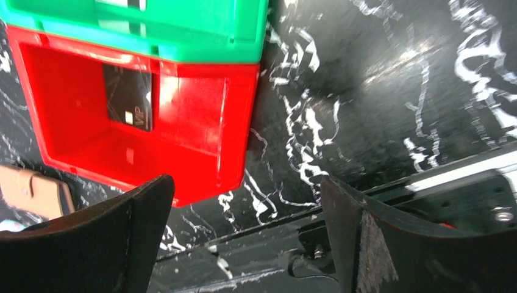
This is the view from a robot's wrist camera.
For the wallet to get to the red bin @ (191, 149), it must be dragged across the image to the right.
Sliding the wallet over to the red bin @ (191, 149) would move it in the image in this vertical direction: up.
